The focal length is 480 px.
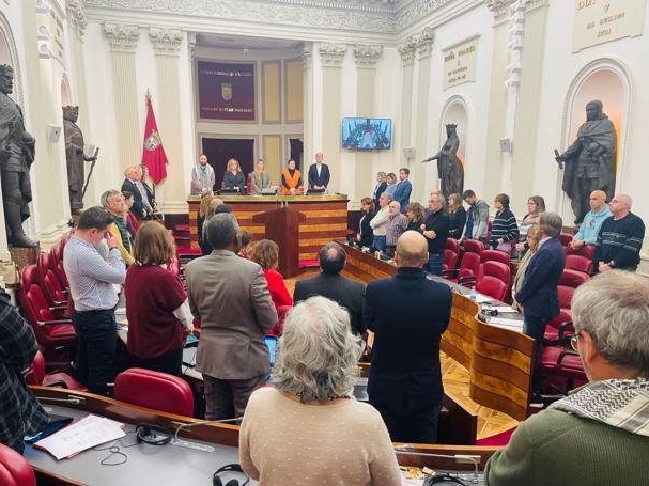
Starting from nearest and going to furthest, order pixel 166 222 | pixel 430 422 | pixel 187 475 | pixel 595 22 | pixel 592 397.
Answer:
pixel 592 397 → pixel 187 475 → pixel 430 422 → pixel 595 22 → pixel 166 222

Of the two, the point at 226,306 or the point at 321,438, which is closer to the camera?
the point at 321,438

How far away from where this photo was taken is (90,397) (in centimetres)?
206

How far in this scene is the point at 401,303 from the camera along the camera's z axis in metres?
2.06

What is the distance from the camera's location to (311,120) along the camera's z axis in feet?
35.6

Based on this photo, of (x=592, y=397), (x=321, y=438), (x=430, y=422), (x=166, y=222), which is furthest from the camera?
(x=166, y=222)

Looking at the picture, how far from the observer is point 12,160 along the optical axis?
3.83m

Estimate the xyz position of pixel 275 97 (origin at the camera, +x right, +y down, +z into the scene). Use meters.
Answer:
(-1.35, -4.01, 13.36)

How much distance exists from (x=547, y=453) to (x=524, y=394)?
2605 mm

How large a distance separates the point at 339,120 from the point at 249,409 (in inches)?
402

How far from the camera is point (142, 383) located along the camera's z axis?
6.66ft

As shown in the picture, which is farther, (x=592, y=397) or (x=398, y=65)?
(x=398, y=65)

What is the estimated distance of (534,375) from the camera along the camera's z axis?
10.5ft

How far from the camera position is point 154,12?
9511 millimetres

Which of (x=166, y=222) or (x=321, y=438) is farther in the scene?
(x=166, y=222)

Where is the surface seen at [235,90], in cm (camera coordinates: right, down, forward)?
(-242, -418, 1326)

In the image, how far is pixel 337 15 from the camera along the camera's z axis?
1054 cm

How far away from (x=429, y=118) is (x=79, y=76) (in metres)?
6.51

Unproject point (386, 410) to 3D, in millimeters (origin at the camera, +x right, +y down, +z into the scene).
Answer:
(276, 746, 2142)

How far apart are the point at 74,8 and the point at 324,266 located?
777 centimetres

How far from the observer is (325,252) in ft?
8.43

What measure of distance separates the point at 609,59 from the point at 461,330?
3.85 meters

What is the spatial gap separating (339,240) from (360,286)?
5602 millimetres
